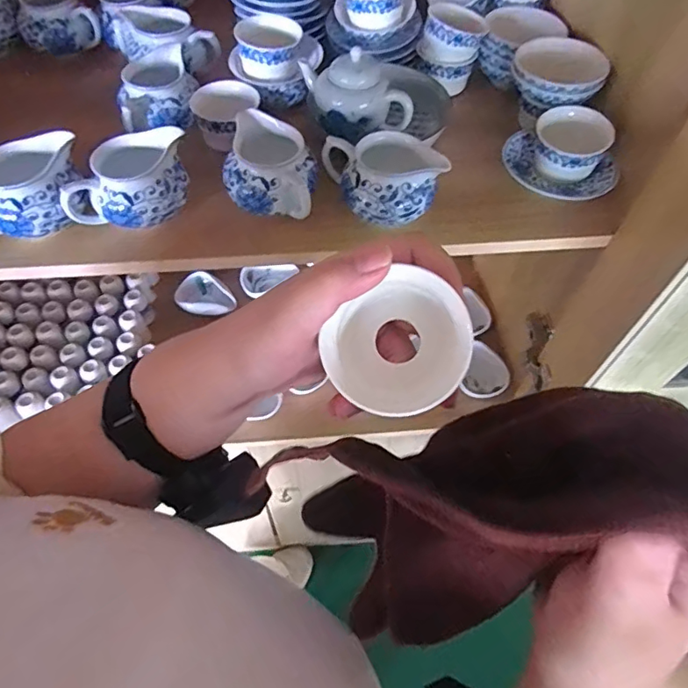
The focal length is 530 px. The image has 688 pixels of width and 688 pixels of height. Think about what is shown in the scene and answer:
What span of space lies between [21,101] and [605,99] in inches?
25.11

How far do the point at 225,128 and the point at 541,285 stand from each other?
15.60 inches

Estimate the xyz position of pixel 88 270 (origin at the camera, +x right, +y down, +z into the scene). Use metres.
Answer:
(-0.216, -0.062, 0.441)

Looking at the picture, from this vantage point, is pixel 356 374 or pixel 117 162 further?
pixel 117 162

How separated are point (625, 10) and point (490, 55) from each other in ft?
0.414

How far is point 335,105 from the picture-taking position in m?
0.479

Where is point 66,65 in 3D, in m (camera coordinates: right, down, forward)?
(-0.325, -0.326, 0.597)

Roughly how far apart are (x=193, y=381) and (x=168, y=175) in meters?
0.232

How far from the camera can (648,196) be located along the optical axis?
1.372ft

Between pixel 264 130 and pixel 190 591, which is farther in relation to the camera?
pixel 264 130

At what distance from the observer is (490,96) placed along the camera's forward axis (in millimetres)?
573

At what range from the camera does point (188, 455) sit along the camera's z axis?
12.03 inches

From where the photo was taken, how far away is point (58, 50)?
0.584 meters

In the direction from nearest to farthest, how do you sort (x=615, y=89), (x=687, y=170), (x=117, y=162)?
1. (x=687, y=170)
2. (x=117, y=162)
3. (x=615, y=89)

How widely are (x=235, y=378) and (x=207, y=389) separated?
0.082ft

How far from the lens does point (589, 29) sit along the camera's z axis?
1.709ft

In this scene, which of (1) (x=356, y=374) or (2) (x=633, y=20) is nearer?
(1) (x=356, y=374)

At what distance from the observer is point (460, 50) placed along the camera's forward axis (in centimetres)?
53.0

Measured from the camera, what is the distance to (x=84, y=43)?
0.586 meters

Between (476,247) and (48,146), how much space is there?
371 millimetres

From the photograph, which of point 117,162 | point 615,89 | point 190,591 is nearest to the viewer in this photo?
point 190,591

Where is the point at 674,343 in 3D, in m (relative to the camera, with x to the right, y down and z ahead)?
(0.375, -0.002, 0.614)

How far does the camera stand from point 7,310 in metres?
0.792
